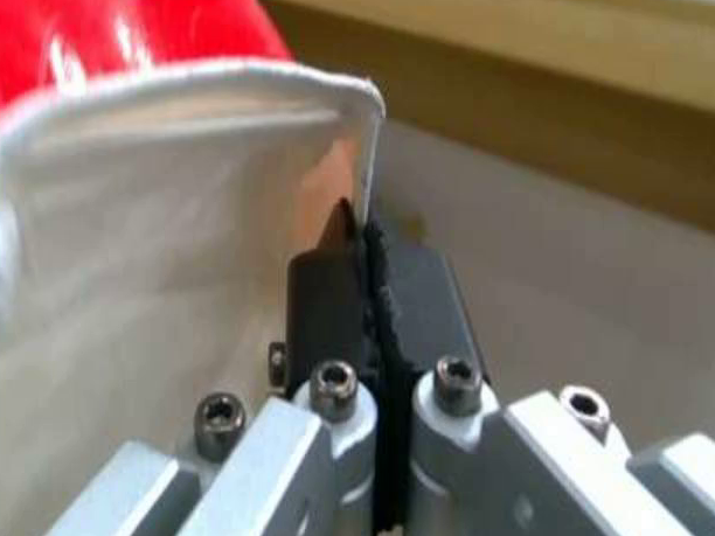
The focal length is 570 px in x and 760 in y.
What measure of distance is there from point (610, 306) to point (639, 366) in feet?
0.37

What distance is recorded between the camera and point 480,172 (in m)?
1.49

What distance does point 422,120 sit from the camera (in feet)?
4.78

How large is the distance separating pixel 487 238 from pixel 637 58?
656 millimetres

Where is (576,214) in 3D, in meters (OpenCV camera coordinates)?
(0.509, -0.097, 1.382)

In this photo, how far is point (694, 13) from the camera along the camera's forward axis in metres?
0.79

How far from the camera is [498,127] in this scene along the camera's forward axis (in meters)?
1.36

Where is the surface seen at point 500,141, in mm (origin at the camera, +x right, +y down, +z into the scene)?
(332, -224, 1364)

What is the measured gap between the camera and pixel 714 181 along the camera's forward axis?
3.804ft

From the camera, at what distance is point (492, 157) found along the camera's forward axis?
1470 millimetres

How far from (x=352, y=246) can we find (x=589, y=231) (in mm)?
1351

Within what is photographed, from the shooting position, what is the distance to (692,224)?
118.9 centimetres

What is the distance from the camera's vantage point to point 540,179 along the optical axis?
4.649 ft

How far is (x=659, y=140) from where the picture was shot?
1.20 meters

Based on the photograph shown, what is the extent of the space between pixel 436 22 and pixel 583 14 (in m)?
0.24

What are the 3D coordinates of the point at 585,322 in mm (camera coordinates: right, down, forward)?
(528, 94, 1383)

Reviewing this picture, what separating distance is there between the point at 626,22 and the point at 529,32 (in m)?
0.14
